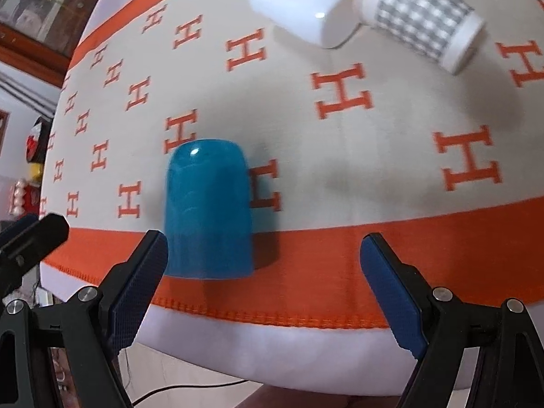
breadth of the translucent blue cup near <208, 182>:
68mm
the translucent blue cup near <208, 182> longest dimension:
106mm
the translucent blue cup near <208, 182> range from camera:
207mm
